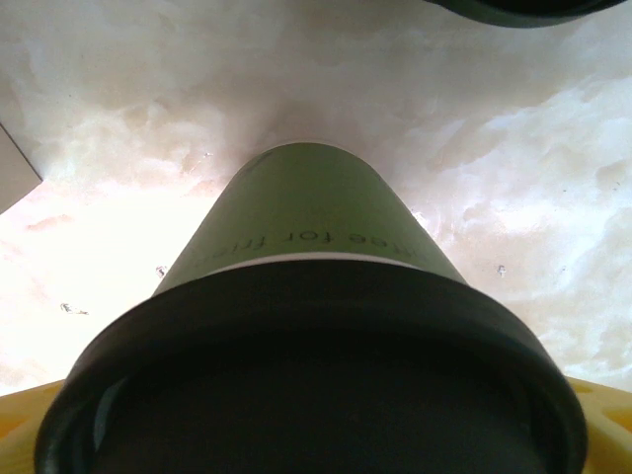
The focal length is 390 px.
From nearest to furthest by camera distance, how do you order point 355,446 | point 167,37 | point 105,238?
point 355,446
point 167,37
point 105,238

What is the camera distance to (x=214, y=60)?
0.129 meters

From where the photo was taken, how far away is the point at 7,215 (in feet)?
0.510

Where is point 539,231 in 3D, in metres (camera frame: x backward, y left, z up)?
(-0.170, -0.098, 0.004)

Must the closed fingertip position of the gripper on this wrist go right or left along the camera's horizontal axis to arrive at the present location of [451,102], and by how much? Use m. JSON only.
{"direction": "right", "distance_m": 0.048}

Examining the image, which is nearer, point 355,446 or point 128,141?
point 355,446

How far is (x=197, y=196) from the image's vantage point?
6.07 inches

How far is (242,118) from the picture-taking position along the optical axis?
0.139 m

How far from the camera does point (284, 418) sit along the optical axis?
0.153ft

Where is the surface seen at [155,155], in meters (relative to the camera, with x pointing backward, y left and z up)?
(-0.145, 0.060, 0.032)

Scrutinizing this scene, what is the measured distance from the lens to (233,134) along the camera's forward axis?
142mm

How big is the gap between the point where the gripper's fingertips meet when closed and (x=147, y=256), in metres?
0.109

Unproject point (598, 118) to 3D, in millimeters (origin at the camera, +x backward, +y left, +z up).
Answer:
(-144, -106, 46)

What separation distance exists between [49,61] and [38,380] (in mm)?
167

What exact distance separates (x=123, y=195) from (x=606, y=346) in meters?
0.253

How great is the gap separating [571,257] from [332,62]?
139mm

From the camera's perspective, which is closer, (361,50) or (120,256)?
(361,50)

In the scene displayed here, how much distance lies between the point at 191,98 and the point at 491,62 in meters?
0.105

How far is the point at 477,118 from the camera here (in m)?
0.143

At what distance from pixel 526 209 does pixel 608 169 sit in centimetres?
3.4

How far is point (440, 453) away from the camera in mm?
46

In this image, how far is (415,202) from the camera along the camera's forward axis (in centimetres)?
16.0

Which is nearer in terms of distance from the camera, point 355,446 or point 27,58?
point 355,446

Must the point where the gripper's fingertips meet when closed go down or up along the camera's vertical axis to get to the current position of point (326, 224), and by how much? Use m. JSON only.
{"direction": "up", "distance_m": 0.038}

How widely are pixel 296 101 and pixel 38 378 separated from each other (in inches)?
7.82

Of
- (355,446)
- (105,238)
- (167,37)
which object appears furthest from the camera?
(105,238)

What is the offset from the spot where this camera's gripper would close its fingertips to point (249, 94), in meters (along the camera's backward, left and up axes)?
(-0.042, 0.024, 0.087)
